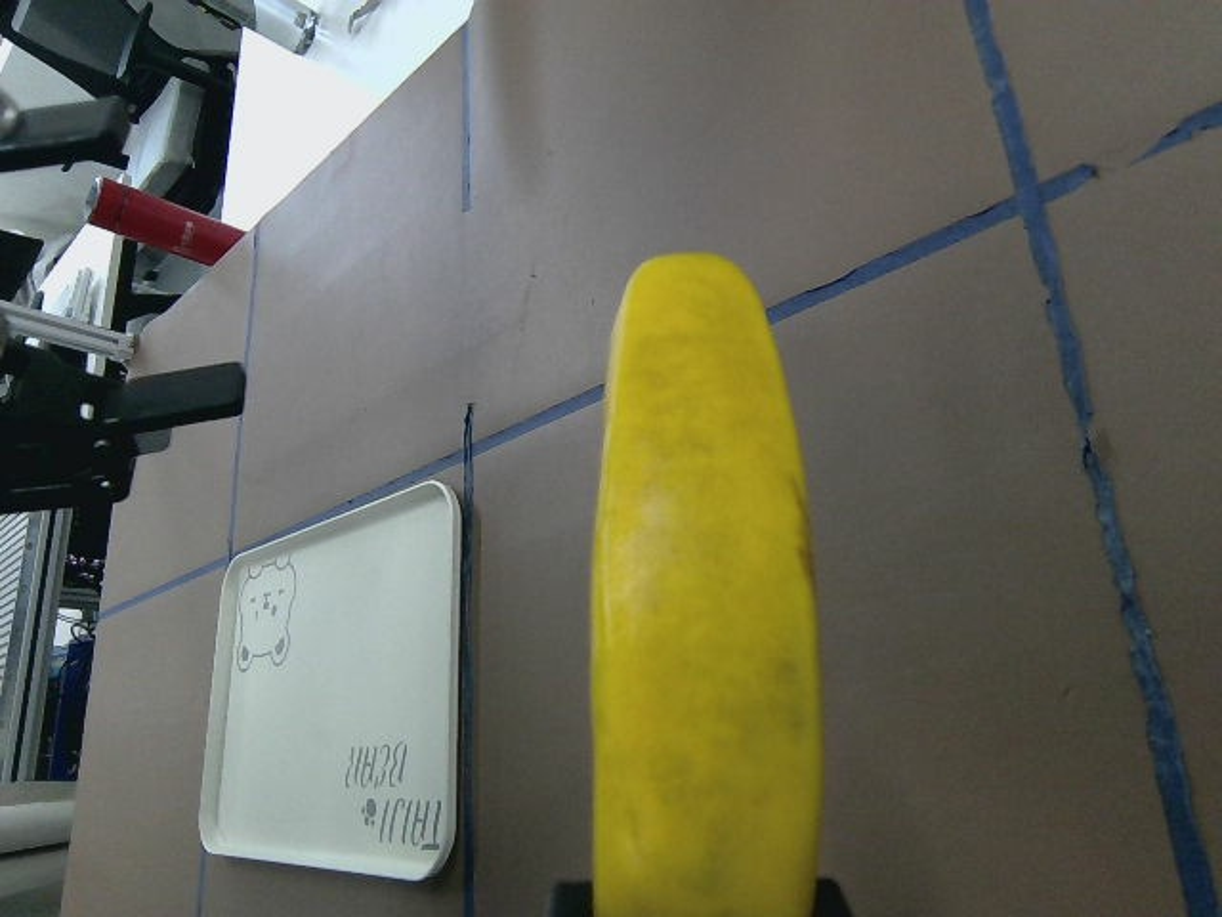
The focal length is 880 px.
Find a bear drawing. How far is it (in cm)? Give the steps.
Pixel: (270, 587)
Opposite edges: (264, 655), (268, 563)
Span in the image = sqrt((268 - 264)^2 + (655 - 563)^2) = 92 px
True span ≈ 8.5 cm
Distance from the camera = focal length * true span / span in the image = 880 * 8.5 / 92 = 81.3 cm
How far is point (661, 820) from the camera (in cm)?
11.1
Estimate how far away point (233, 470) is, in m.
0.937
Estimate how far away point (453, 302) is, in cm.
69.4
